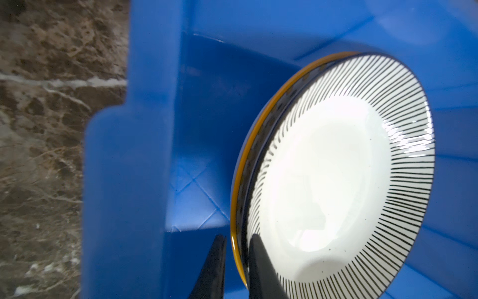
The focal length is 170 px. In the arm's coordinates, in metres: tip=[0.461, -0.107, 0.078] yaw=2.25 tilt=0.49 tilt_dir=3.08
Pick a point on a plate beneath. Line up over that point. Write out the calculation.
Plate beneath: pixel (241, 186)
Going straight down, the gripper lands at: (235, 246)
Gap right in the image ≈ 0.005 m
Gap up in the image ≈ 0.031 m
Image right, in the arm's axes = (cos(yaw), sin(yaw)) = (cos(2.25), sin(2.25)) = (-0.628, 0.778)
Image up, in the arm's axes = (-sin(yaw), cos(yaw)) = (-0.778, -0.628)
Move = gap right × image right + gap up × image up = 0.005 × (-0.628, 0.778) + 0.031 × (-0.778, -0.628) = (-0.027, -0.016) m
Goal = tip + move = (0.461, -0.107) + (-0.027, -0.016) = (0.434, -0.123) m
Length of the move = √((-0.027)² + (-0.016)²) = 0.031 m
Already lined up (within 0.02 m)? 0.031 ≥ 0.02, so no
